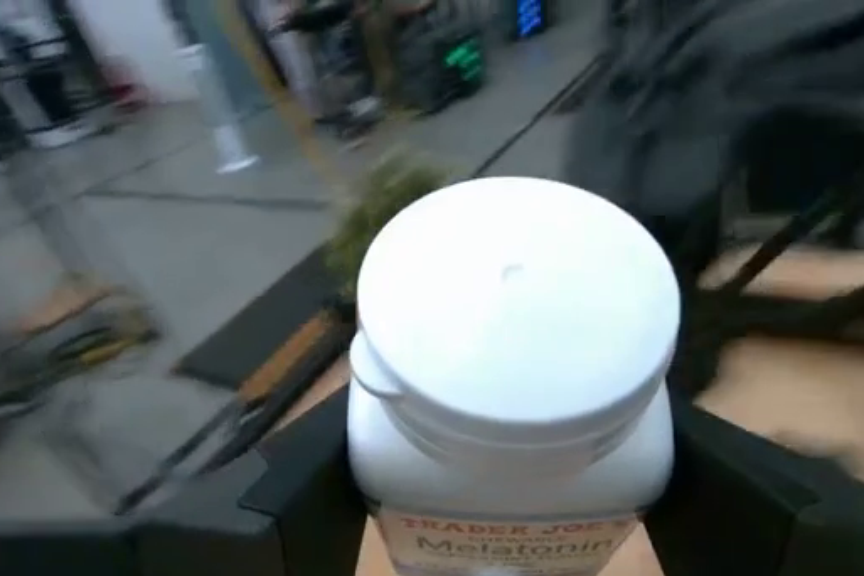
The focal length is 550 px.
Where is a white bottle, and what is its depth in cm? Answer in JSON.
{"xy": [511, 443], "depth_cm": 6.2}
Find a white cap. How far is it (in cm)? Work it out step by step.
Position in the image: (519, 285)
Edge pixels: (358, 302), (677, 326)
Size in pixels = √((677 − 358)² + (326 − 302)²) = 320 px
Real size ≈ 3.8 cm
Depth = focal length × real size / size in pixels = 550 × 3.8 / 320 = 6.5 cm
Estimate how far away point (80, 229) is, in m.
3.710
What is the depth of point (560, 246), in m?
0.069
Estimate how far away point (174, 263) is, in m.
3.060
